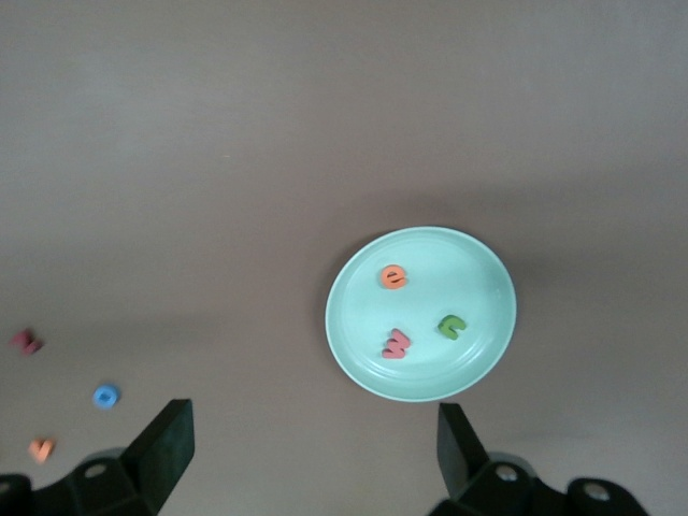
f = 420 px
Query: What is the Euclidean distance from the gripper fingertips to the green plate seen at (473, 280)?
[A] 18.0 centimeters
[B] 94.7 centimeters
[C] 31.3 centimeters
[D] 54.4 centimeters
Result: C
